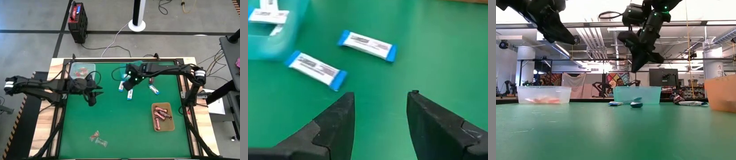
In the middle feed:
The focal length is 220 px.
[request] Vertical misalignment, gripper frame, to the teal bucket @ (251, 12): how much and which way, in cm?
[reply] 0.5 centimeters up
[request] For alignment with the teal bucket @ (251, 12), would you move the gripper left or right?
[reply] left
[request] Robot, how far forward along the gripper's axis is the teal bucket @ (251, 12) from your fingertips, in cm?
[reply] 29.8 centimeters
